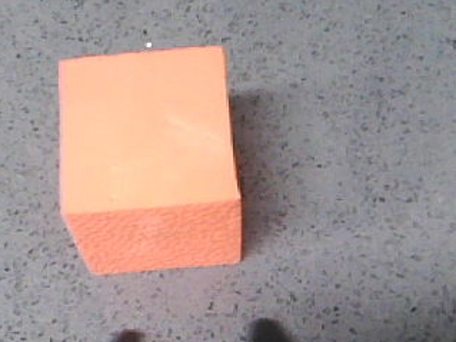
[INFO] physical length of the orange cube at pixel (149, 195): 8 cm
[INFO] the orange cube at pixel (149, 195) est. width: 6 cm
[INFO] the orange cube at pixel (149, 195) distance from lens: 23 cm
